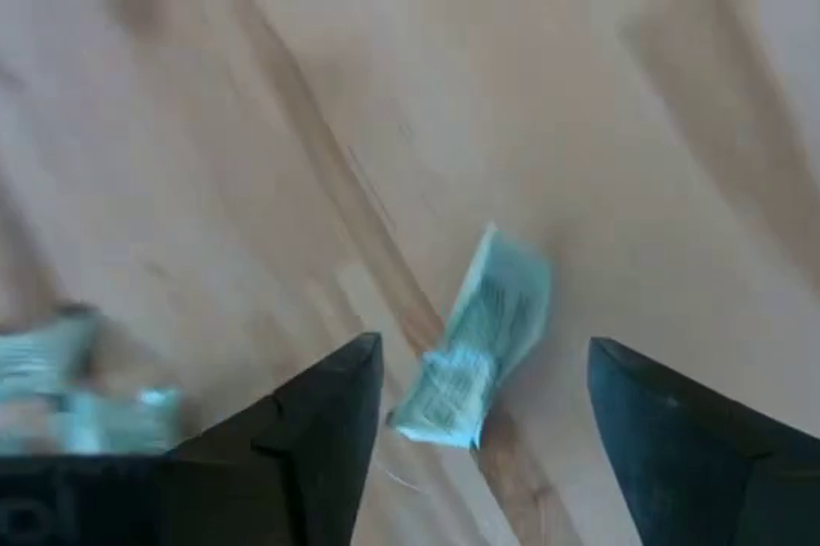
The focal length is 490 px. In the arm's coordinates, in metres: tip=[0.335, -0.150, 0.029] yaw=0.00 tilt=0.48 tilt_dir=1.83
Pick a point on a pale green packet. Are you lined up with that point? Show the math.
Pale green packet: at (497, 319)
Where the gripper would land: (497, 359)
Error right in the image ≈ 0.000 m
Error up in the image ≈ 0.011 m
Image right, in the arm's axes = (cos(yaw), sin(yaw)) = (cos(0.00), sin(0.00)) = (1.000, 0.000)
Image up, in the arm's axes = (-sin(yaw), cos(yaw)) = (0.000, 1.000)
Move = error right × image right + error up × image up = 0.000 × (1.000, 0.000) + 0.011 × (0.000, 1.000) = (0.000, 0.011) m
Goal = tip + move = (0.335, -0.150) + (0.000, 0.011) = (0.335, -0.139) m
Distance to move = √(0.000² + 0.011²) = 0.011 m
Lined up (within 0.02 m)? 0.011 < 0.02, so yes
